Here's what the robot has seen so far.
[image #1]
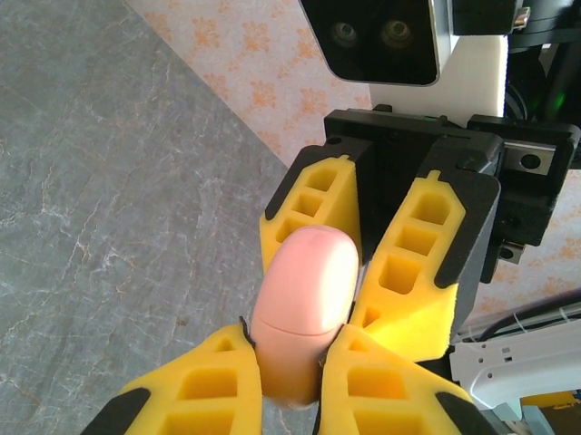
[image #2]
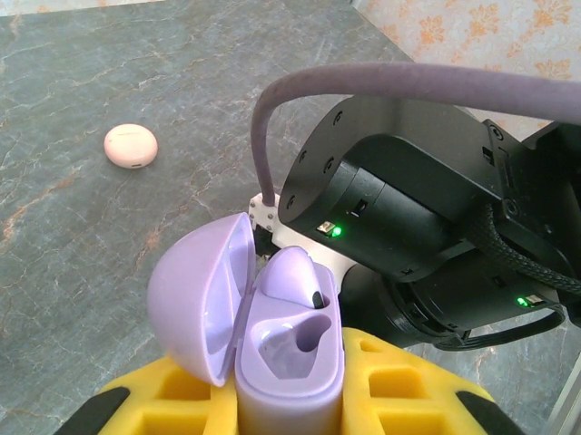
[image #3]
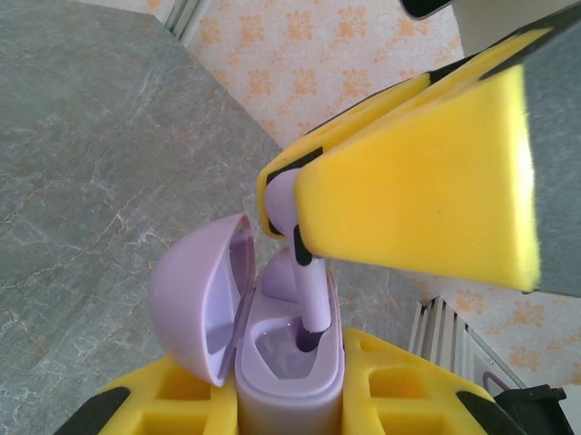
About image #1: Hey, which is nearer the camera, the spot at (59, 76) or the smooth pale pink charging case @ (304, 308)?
the smooth pale pink charging case @ (304, 308)
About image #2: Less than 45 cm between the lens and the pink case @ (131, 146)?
yes
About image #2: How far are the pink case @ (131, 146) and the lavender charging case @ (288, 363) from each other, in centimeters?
33.3 cm
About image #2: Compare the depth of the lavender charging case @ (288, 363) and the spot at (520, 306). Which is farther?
the spot at (520, 306)
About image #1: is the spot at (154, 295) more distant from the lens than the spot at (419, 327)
yes
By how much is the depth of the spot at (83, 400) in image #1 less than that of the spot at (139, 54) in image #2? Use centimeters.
15.7 cm
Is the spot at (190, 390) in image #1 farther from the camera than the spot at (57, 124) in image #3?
no
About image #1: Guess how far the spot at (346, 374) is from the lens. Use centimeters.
6.9 cm
